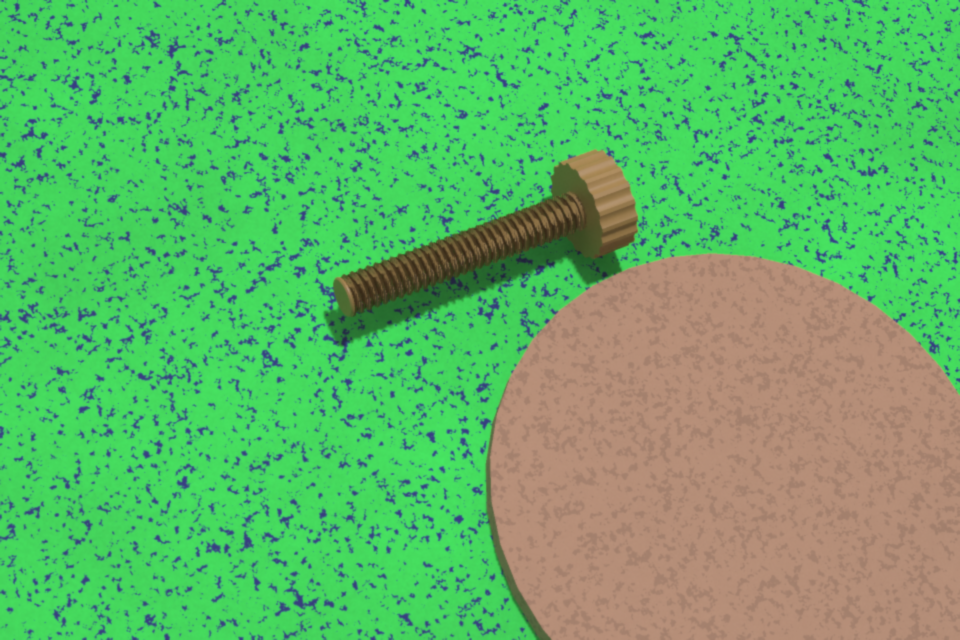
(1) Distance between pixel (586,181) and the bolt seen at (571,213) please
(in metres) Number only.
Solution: 0.007
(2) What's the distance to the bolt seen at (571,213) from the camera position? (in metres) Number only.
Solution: 0.519
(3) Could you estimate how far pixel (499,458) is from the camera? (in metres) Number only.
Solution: 0.505
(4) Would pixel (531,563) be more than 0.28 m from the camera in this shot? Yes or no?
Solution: Yes.
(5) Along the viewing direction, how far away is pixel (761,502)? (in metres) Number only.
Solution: 0.512
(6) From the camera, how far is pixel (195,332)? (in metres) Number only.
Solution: 0.507
